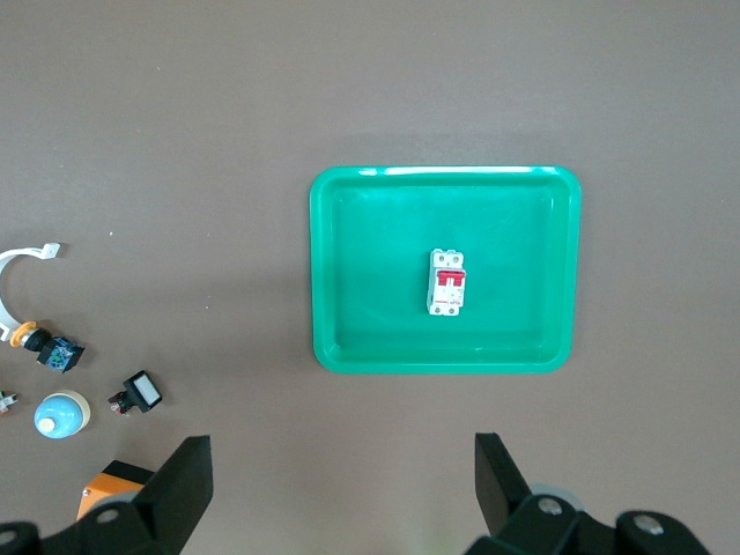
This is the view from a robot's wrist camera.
> Depth to point column 119, row 319, please. Roughly is fine.
606 millimetres, roughly.
> Okay, point column 396, row 104 versus point column 24, row 501: which one's closer to the camera?
Point column 396, row 104 is closer to the camera.
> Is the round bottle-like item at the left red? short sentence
No, it's light blue.
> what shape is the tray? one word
Rectangular
> Quick one: depth of point column 532, row 176? Roughly is fine.
Somewhere near 544 millimetres.
> Camera-to-green tray at pixel column 348, row 347 range? Roughly is fine.
Its depth is about 605 millimetres.
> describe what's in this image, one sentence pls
A top-down view of a grey surface with a green tray holding a white and red circuit breaker, several small parts scattered on the left, and black gripper fingers at the bottom edge.
